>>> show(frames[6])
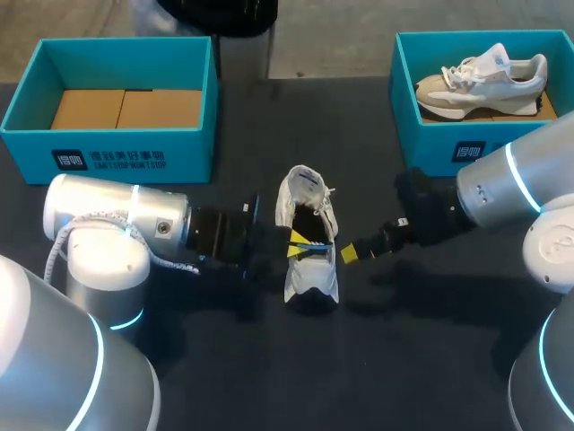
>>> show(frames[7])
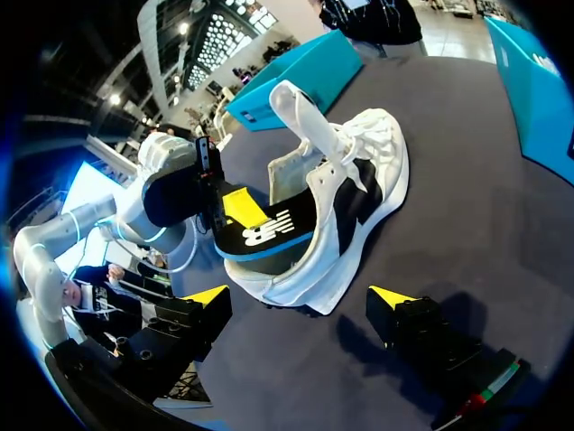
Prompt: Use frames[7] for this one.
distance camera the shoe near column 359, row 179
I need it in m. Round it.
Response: ~0.17 meters

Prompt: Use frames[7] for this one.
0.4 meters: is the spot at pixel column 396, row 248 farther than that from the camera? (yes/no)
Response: no

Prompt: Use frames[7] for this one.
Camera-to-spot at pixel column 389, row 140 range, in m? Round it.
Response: ~0.18 meters

